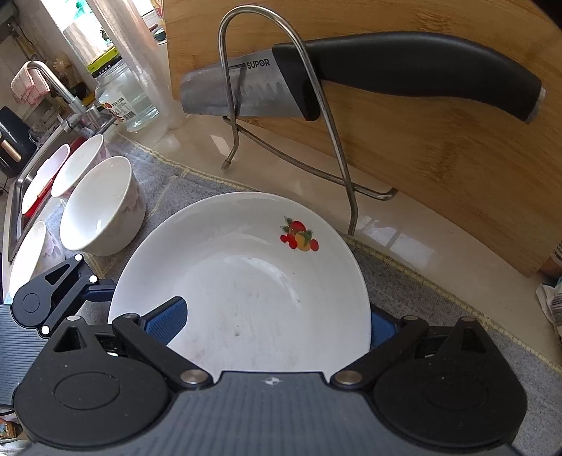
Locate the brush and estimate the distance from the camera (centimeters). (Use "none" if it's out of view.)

none

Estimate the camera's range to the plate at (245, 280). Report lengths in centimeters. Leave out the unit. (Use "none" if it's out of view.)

17.9

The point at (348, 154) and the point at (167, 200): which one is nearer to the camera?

point at (348, 154)

